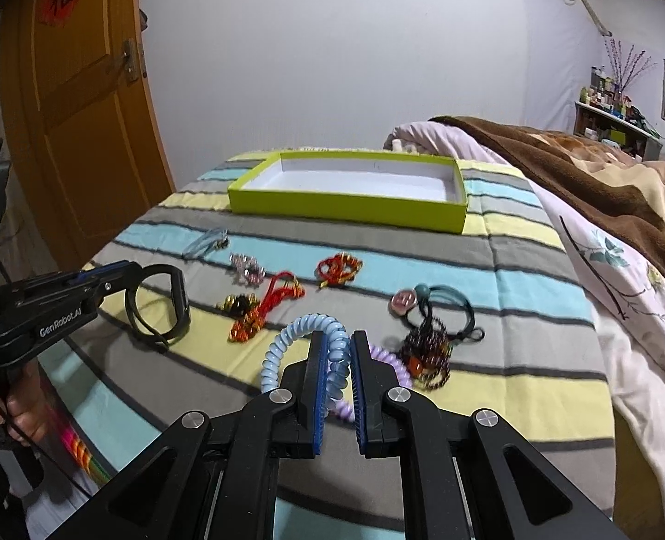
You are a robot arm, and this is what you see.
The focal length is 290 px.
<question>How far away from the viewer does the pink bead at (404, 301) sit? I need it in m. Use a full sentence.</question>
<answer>The distance from the camera to the pink bead at (404, 301) comes out to 0.202m.</answer>
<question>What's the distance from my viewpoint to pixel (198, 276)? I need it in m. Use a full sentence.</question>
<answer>Seen from the camera, pixel (198, 276) lies at a depth of 0.253m.</answer>
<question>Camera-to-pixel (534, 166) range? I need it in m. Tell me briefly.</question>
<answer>Pixel (534, 166) is at a depth of 0.509m.</answer>
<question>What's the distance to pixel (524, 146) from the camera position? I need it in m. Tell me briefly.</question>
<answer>The range from the camera to pixel (524, 146) is 0.530m.</answer>
